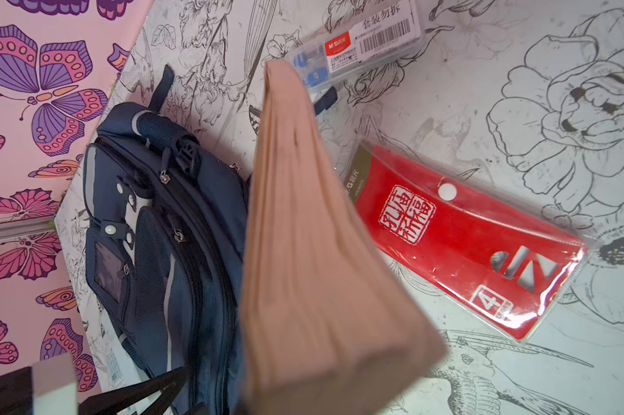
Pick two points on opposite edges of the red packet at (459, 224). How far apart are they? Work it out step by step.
Real span: about 7.7 cm
Edge pixels: (431, 282), (477, 190)
Apparent span = sqrt((477 - 431)^2 + (282 - 190)^2) = 103 px
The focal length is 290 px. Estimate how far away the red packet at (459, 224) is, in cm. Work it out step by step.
Distance = focal length * real span / apparent span = 290 * 7.7 / 103 = 21.7 cm
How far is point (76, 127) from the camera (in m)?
0.611
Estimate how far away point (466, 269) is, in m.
0.213
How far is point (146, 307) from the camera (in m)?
0.382
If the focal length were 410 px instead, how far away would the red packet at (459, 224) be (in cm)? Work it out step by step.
Distance = focal length * real span / apparent span = 410 * 7.7 / 103 = 30.7 cm
